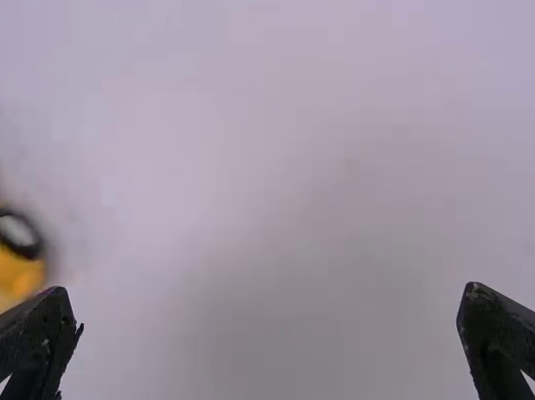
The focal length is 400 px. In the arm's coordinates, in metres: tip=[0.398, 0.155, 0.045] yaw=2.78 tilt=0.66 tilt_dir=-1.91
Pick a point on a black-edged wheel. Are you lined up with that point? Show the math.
Black-edged wheel: at (14, 230)
Going straight down, the gripper lands at: (271, 280)
Gap right in the picture ≈ -0.102 m
Gap up in the picture ≈ 0.021 m
Picture right, in the arm's axes = (cos(yaw), sin(yaw)) = (cos(2.78), sin(2.78)) = (-0.935, 0.354)
Picture up, in the arm's axes = (-sin(yaw), cos(yaw)) = (-0.354, -0.935)
Move = gap right × picture right + gap up × picture up = -0.102 × (-0.935, 0.354) + 0.021 × (-0.354, -0.935) = (0.088, -0.056) m
New position = tip + move = (0.398, 0.155) + (0.088, -0.056) = (0.486, 0.099) m
Length of the move = √(0.088² + (-0.056)²) = 0.104 m
Lined up (within 0.02 m)? 0.104 ≥ 0.02, so no
